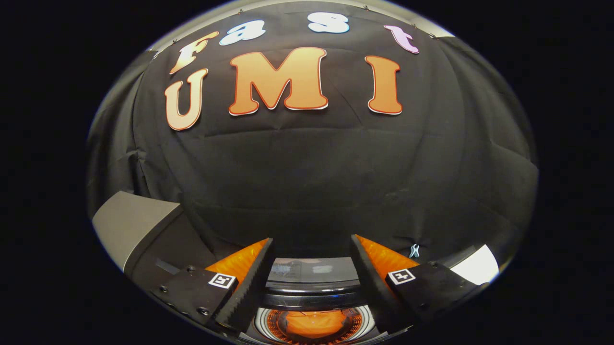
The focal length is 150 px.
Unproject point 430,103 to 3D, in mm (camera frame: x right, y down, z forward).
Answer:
(576, -396, 488)

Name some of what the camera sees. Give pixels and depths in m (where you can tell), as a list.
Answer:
- washing machine (311, 299)
- black cloth wall (311, 181): 0.637 m
- round drum (314, 325)
- grey slanted panel (129, 225)

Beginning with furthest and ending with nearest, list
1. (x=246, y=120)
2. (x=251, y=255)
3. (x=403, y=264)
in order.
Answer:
(x=246, y=120) → (x=251, y=255) → (x=403, y=264)

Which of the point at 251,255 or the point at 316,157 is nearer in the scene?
the point at 251,255

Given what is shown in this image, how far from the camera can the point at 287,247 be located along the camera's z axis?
80.6 cm

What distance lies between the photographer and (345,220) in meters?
0.725

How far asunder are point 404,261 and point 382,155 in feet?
1.938

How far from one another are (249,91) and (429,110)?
2.625 feet

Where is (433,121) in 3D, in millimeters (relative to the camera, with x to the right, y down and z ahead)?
(592, -299, 523)

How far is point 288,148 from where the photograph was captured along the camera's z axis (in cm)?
58.3

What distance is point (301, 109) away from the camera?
523 millimetres

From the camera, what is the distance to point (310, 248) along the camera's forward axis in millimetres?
811

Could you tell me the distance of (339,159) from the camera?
60.4 centimetres

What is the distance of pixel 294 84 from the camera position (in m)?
0.480

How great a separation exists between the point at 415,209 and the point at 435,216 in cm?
27.0

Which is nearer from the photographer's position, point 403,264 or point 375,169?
point 403,264

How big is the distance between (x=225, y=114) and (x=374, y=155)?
64.8cm

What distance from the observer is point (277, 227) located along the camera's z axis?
2.416 ft
